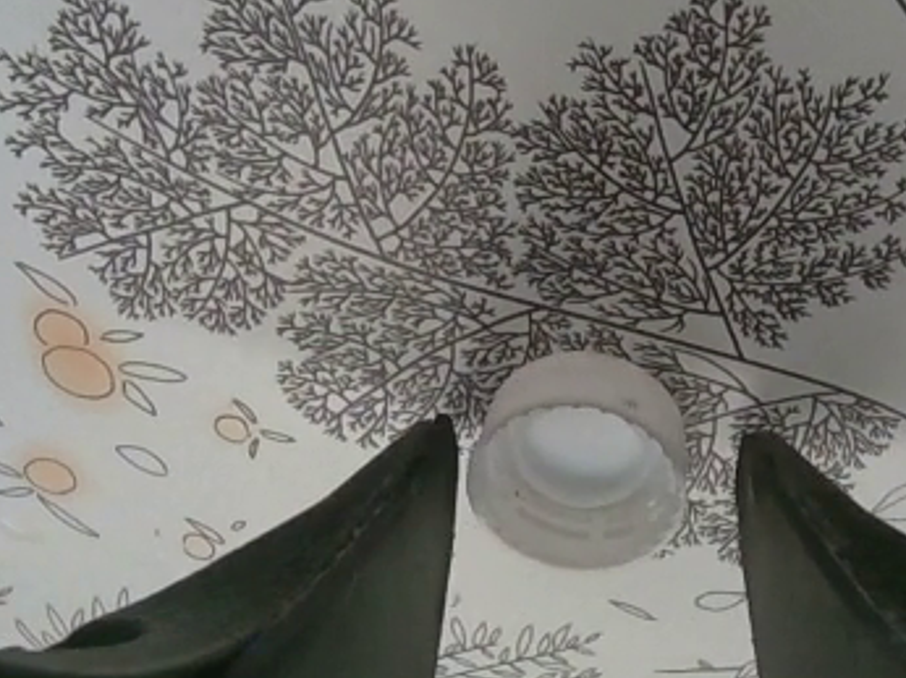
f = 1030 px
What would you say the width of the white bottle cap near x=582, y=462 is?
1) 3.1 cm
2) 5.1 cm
1

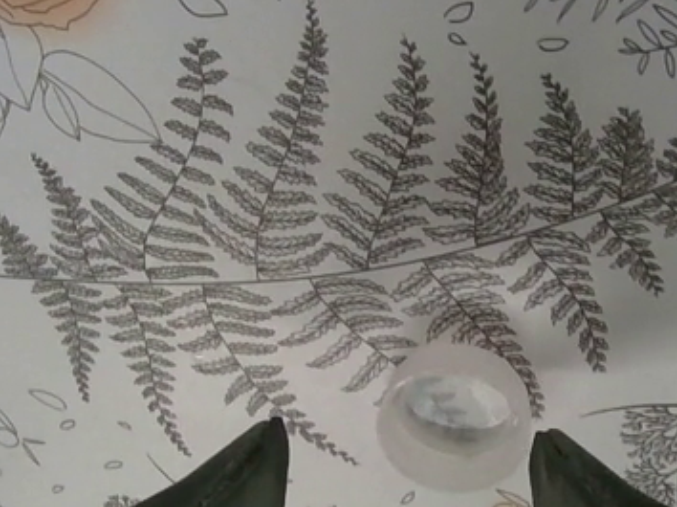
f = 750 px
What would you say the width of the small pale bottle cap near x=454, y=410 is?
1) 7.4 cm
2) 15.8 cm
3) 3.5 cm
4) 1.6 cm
3

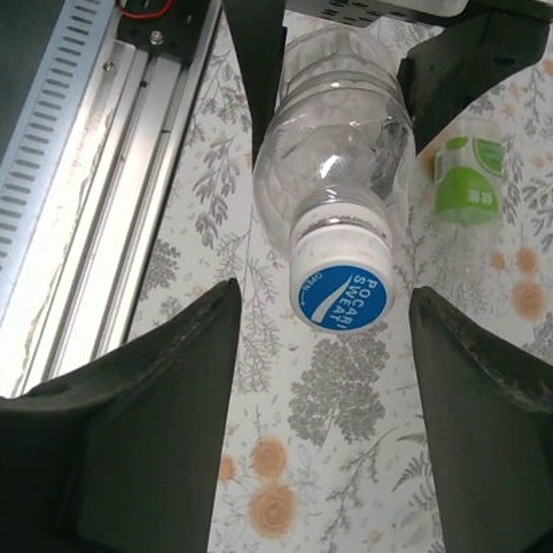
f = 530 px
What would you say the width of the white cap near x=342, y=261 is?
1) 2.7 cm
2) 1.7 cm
1

